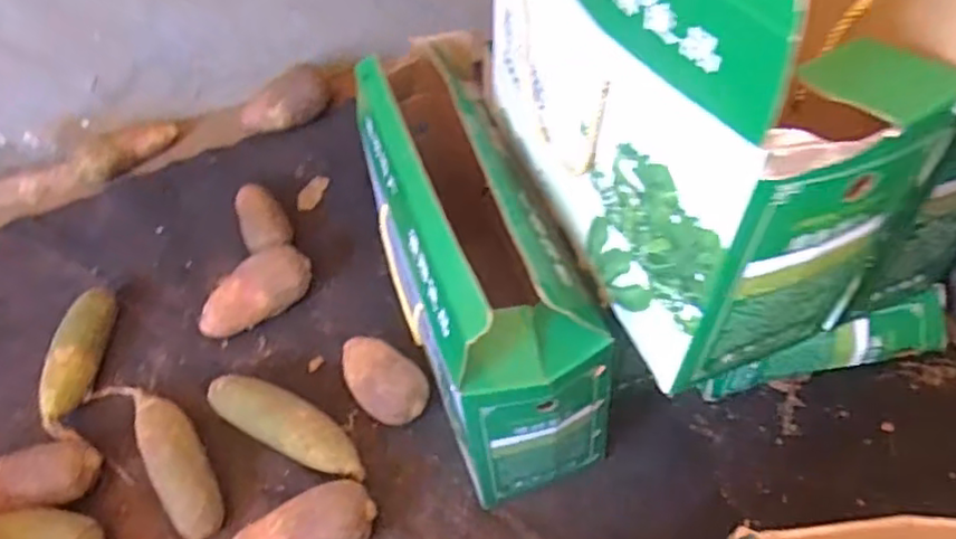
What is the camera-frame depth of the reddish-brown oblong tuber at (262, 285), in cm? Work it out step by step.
Edges: (198, 322), (311, 264)
Physical size across the line of sight ≈ 16.2 cm
Size in the image = √((311 − 198)² + (322 − 264)²) = 127 px
Focal length ≈ 740 px
Depth = focal length × physical size / size in the image = 740 × 16.2 / 127 = 94.4 cm
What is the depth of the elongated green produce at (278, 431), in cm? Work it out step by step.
Edges: (208, 386), (365, 471)
Physical size across the line of sight ≈ 20.2 cm
Size in the image = √((365 − 208)² + (471 − 386)²) = 179 px
Depth = focal length × physical size / size in the image = 740 × 20.2 / 179 = 83.5 cm
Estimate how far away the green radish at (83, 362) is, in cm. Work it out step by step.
Edges: (99, 286), (51, 436)
Physical size across the line of sight ≈ 19.4 cm
Size in the image = √((99 − 51)² + (436 − 286)²) = 157 px
Depth = focal length × physical size / size in the image = 740 × 19.4 / 157 = 91.4 cm
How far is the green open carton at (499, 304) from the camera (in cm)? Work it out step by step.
Edges: (370, 55), (544, 484)
Physical size across the line of sight ≈ 48.0 cm
Size in the image = √((544 − 370)² + (484 − 55)²) = 463 px
Depth = focal length × physical size / size in the image = 740 × 48.0 / 463 = 76.7 cm
